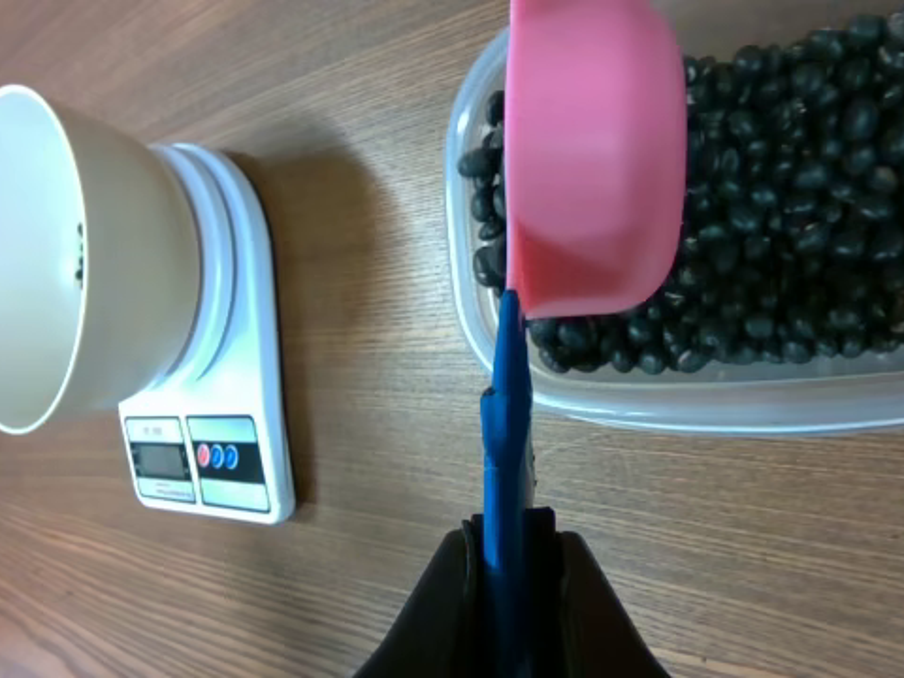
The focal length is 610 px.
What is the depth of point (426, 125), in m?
0.285
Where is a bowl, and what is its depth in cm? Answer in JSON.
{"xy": [49, 226], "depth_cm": 35.8}
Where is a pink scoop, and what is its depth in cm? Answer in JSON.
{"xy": [594, 87], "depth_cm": 11.7}
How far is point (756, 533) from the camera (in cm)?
21.3
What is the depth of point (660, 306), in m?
0.182
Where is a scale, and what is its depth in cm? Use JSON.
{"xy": [200, 422], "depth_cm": 35.1}
